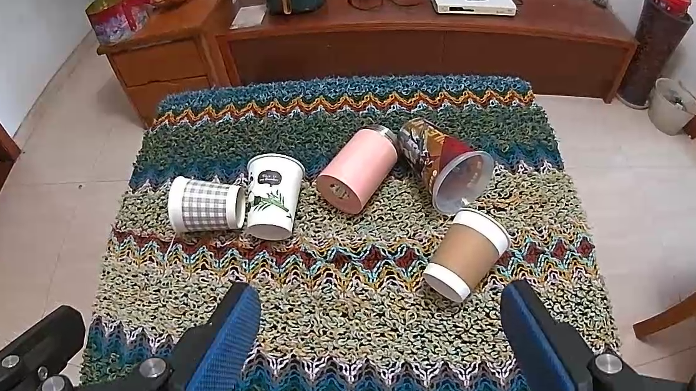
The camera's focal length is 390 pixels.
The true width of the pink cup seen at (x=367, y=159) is 6.3 centimetres.
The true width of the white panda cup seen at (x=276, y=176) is 5.7 centimetres.
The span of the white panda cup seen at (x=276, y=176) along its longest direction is 10.2 centimetres.
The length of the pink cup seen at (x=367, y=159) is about 11.8 centimetres.
